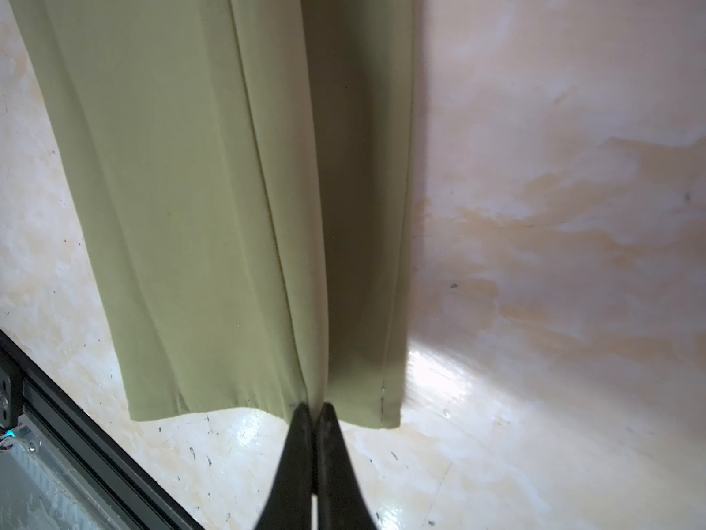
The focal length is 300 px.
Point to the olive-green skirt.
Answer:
(223, 206)

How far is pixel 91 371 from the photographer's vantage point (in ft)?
0.703

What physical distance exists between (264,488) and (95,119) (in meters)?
0.229

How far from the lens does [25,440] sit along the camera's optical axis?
25.8 cm

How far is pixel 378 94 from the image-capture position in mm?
112

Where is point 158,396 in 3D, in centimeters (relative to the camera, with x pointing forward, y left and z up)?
(19.1, 13.5, -8.5)

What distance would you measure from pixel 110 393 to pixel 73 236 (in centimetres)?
11.5

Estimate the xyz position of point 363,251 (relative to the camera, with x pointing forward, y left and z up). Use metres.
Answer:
(0.128, -0.003, 0.006)

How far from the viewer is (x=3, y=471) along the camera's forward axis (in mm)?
298

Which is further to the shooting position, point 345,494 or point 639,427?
point 639,427

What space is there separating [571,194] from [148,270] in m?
0.207

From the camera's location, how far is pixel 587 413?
0.120 m

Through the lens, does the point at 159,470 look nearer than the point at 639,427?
No

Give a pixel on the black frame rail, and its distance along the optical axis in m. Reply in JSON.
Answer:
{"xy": [39, 381], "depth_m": 0.241}

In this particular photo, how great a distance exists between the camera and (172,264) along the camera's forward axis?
0.155 metres

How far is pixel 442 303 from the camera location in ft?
0.415

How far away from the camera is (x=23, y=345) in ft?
0.799

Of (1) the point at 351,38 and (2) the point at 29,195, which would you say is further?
(2) the point at 29,195

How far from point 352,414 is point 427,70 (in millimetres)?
141
